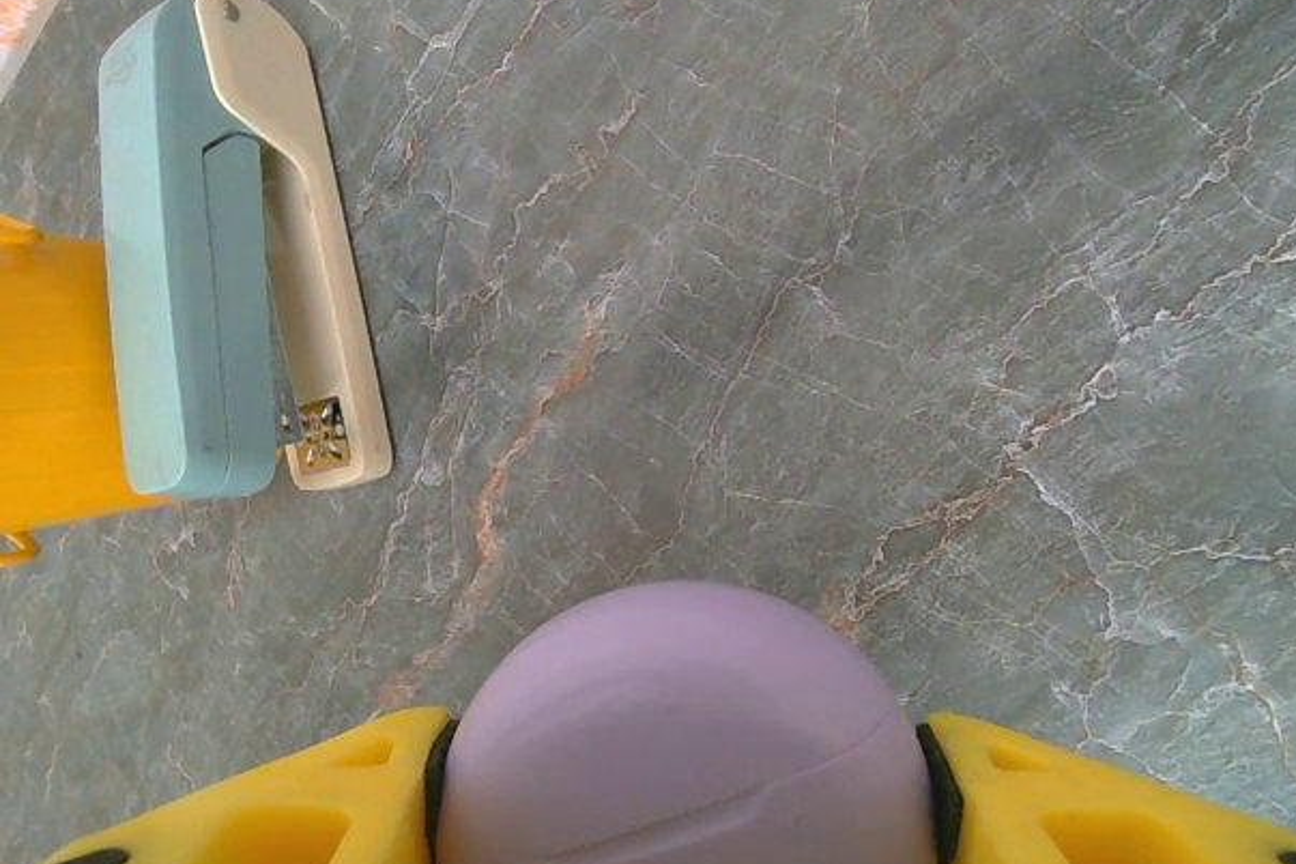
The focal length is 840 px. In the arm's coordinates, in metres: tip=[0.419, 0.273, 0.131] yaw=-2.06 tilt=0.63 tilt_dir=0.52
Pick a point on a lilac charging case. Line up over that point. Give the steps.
Lilac charging case: pixel (684, 783)
Where the gripper would land: (699, 758)
Offset right in the picture ≈ 0.010 m
Offset up in the picture ≈ 0.009 m, ignoring height (the point only appears below the landing spot because of the viewpoint)
Picture right, in the arm's axes = (cos(yaw), sin(yaw)) = (cos(-2.06), sin(-2.06)) = (-0.470, -0.883)
Picture up, in the arm's axes = (-sin(yaw), cos(yaw)) = (0.883, -0.470)
Move = offset right × picture right + offset up × picture up = 0.010 × (-0.470, -0.883) + 0.009 × (0.883, -0.470) = (0.003, -0.013) m
Goal = tip + move = (0.419, 0.273) + (0.003, -0.013) = (0.422, 0.260) m
Distance to move = √(0.003² + (-0.013)²) = 0.013 m
Lined up already (within 0.02 m)? 0.013 < 0.02, so yes
